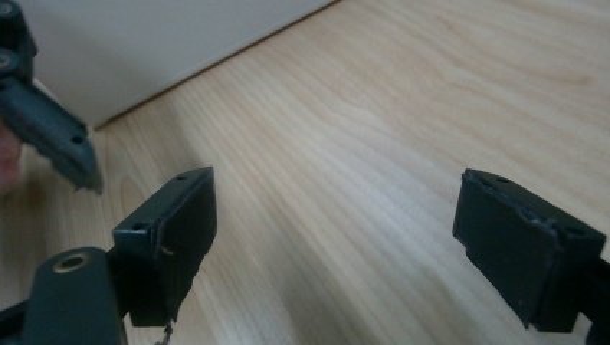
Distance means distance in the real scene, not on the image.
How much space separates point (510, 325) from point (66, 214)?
20.8cm

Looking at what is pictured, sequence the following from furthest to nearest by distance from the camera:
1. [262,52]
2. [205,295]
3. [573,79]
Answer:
[262,52] > [573,79] > [205,295]

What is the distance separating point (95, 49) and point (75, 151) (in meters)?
0.11

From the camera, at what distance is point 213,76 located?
21.7 cm

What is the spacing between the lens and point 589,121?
0.15 meters

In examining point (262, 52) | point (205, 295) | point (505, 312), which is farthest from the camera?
point (262, 52)

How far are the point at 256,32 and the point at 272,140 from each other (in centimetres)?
10.0

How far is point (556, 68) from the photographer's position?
0.553 feet

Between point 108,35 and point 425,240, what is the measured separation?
0.650 ft

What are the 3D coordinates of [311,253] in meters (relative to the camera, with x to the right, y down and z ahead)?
(0.003, 0.034, 0.132)

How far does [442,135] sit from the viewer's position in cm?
15.5

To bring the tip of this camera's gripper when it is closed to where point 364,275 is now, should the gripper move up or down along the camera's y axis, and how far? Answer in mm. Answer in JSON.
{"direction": "down", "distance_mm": 34}

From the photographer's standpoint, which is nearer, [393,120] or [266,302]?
[266,302]

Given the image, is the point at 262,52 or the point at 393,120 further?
the point at 262,52

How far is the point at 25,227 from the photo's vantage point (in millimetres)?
166

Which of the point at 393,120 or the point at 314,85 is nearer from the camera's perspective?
the point at 393,120

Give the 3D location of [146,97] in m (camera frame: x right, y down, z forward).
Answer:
(-0.107, -0.051, 0.210)

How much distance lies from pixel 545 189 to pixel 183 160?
176 millimetres

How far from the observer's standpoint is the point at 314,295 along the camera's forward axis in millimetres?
121

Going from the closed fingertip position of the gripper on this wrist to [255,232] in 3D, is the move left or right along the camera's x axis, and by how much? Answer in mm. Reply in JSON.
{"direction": "left", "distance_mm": 31}

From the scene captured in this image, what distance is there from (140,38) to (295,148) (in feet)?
0.39

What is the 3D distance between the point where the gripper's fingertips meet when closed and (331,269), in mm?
36

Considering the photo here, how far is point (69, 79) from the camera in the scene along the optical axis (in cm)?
17.9

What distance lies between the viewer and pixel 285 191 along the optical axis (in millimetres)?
152

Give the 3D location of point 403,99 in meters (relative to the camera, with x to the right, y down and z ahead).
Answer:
(0.055, -0.040, 0.174)

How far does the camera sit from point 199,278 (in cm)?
13.4

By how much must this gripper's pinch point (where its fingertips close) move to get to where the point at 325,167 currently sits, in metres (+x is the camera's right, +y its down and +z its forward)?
(0.002, -0.009, 0.044)
